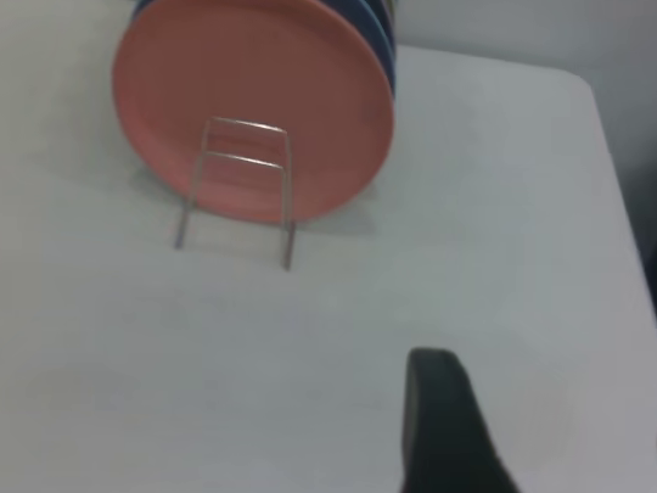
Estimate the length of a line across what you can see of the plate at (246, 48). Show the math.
True span ~ 19.3 cm
Opposite edges: (116, 61), (392, 125)
Span in the image = sqrt((392 - 116)**2 + (125 - 61)**2) = 283 px
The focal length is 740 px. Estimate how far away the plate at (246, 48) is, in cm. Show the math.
Depth = focal length * true span / span in the image = 740 * 19.3 / 283 = 50.5 cm
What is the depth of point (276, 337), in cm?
52.2
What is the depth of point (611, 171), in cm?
67.1
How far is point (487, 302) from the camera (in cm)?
56.1
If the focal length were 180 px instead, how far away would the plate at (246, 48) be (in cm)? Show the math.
Depth = focal length * true span / span in the image = 180 * 19.3 / 283 = 12.3 cm
